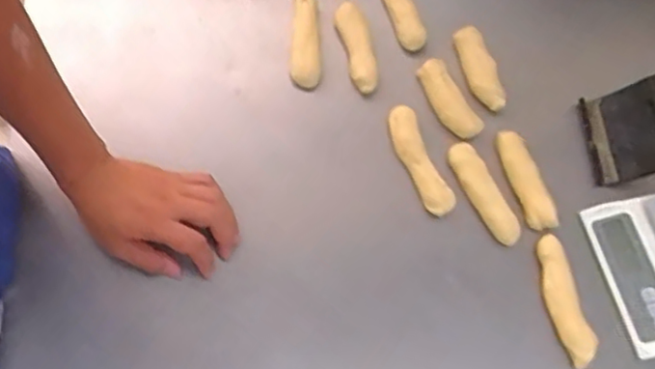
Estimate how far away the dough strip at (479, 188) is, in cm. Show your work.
Edges: (454, 143), (514, 245)
Physical size ≈ 12.1 cm
Size in the image = √((514 − 454)² + (245 − 143)²) = 118 px
Focal length ≈ 630 px
Distance = focal length × physical size / size in the image = 630 × 12.1 / 118 = 64.6 cm
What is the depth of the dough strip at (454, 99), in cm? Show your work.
Edges: (422, 63), (472, 138)
Physical size ≈ 10.0 cm
Size in the image = √((472 − 422)² + (138 − 63)²) = 90 px
Distance = focal length × physical size / size in the image = 630 × 10.0 / 90 = 70.0 cm
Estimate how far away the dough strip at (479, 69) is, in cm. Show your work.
Edges: (465, 26), (495, 112)
Physical size ≈ 10.2 cm
Size in the image = √((495 − 465)² + (112 − 26)²) = 91 px
Distance = focal length × physical size / size in the image = 630 × 10.2 / 91 = 70.6 cm
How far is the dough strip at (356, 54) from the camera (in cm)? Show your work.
Edges: (344, 2), (371, 94)
Physical size ≈ 10.8 cm
Size in the image = √((371 − 344)² + (94 − 2)²) = 96 px
Distance = focal length × physical size / size in the image = 630 × 10.8 / 96 = 70.9 cm
